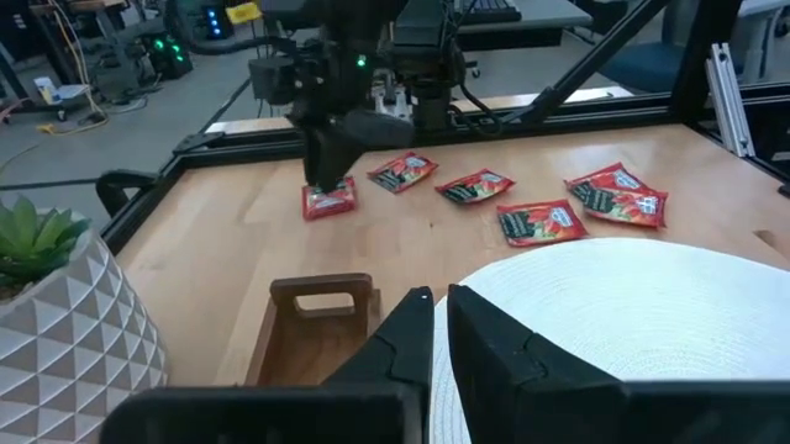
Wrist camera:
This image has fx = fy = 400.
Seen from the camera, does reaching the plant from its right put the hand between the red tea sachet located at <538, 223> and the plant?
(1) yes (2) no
1
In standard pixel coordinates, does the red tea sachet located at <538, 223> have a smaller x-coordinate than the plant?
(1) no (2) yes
1
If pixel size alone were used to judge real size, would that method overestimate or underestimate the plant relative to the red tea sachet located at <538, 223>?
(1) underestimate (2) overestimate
2
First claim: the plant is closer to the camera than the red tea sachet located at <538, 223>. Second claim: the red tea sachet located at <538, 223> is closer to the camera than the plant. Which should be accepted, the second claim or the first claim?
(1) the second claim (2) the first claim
2
